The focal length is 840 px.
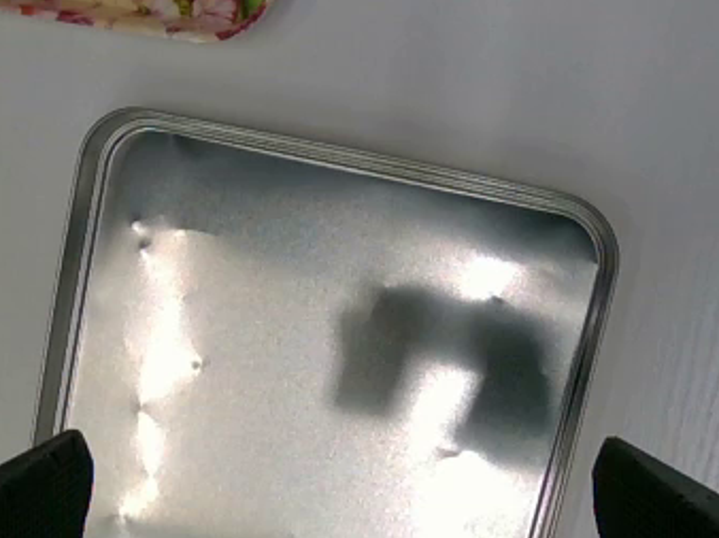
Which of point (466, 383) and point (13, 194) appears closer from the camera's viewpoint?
point (466, 383)

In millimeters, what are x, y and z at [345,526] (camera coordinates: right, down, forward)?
(-5, 90, 284)

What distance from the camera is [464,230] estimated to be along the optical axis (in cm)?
27.5

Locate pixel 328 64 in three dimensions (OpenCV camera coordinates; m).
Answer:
(-0.010, -0.067, 0.285)

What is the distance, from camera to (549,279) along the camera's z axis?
10.57 inches

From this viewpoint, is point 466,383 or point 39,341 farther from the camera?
point 39,341

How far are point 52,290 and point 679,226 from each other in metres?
0.219

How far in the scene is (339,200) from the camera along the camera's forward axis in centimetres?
28.4

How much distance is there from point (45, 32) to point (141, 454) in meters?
0.157

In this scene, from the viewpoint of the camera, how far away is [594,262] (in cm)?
26.5

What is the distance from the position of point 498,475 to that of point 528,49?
13.7 cm

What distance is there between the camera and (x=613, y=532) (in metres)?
0.136

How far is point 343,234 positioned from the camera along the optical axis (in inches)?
11.17

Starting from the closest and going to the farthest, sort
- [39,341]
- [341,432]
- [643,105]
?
1. [643,105]
2. [341,432]
3. [39,341]

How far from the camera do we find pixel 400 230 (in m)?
0.279

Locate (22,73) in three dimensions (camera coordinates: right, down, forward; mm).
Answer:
(-124, -71, 312)

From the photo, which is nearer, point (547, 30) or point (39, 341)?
point (547, 30)

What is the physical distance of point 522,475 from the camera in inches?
10.65

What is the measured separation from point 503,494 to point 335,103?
142mm

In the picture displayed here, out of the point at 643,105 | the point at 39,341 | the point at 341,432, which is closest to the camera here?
the point at 643,105

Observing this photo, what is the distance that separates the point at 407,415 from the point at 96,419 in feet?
0.385

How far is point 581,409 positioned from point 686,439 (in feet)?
0.110

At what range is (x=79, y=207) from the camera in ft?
1.003
